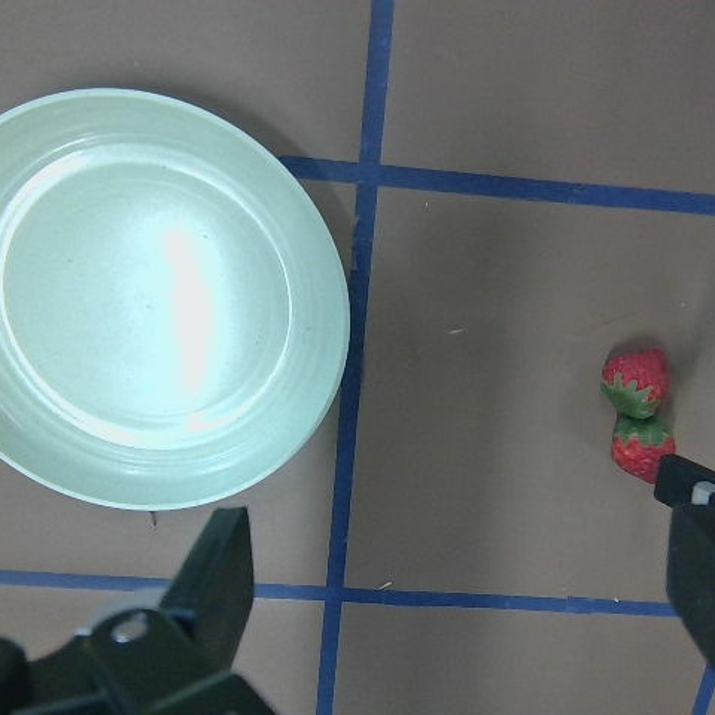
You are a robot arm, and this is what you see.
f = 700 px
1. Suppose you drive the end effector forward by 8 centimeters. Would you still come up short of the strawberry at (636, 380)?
yes
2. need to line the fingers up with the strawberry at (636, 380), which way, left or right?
right
